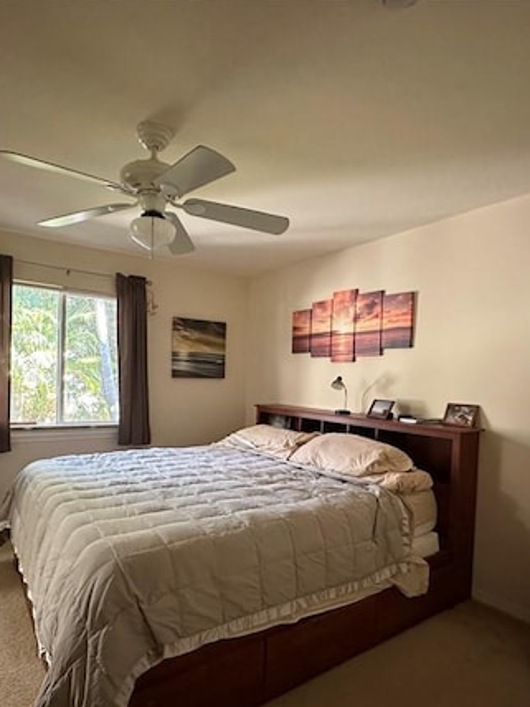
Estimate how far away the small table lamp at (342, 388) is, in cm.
381.8
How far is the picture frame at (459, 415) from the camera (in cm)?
294.9
